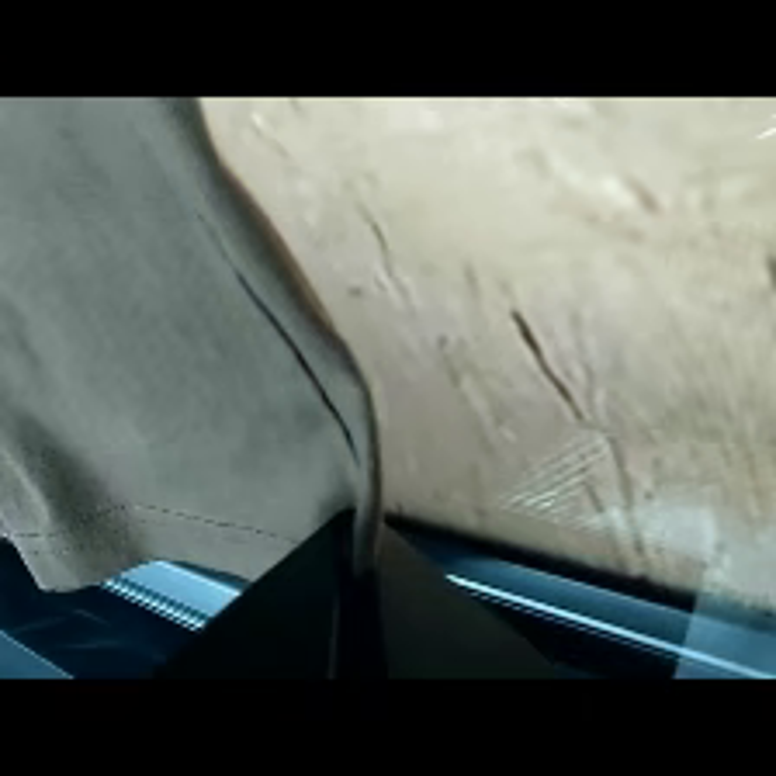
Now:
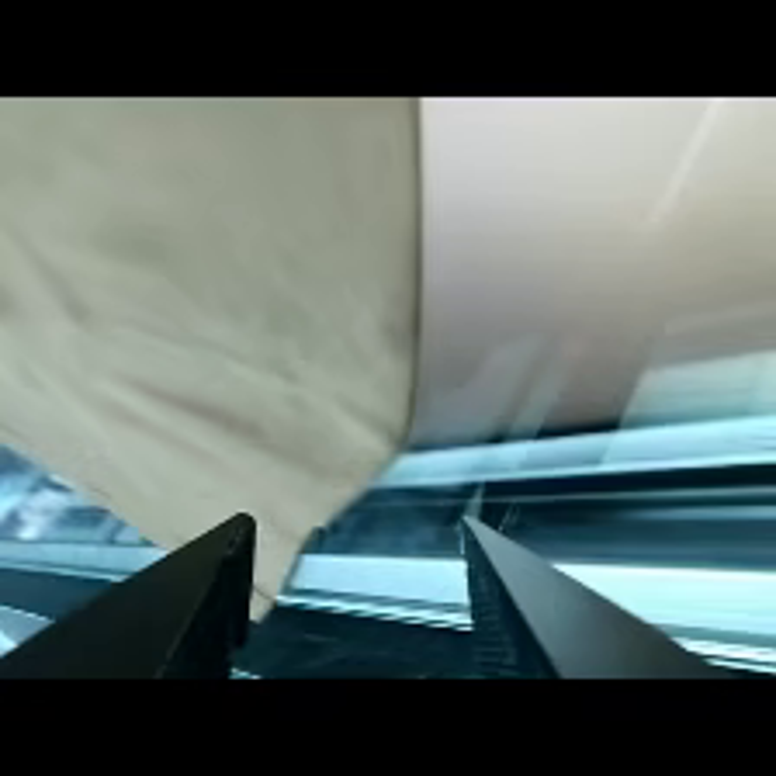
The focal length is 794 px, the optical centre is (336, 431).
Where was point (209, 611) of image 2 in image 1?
on the gripper
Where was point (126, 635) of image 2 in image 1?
on the gripper
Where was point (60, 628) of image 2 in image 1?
on the gripper
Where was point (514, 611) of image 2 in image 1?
on the gripper
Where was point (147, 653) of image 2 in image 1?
on the gripper
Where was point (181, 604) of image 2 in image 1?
on the gripper
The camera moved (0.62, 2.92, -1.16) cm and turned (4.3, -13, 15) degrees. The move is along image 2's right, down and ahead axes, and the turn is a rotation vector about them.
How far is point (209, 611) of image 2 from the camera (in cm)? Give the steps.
Match in image 1: it moves with the camera, so can't triangulate
Depth: about 16.4 cm
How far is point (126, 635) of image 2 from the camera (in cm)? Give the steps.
Match in image 1: it moves with the camera, so can't triangulate
Depth: about 13.5 cm
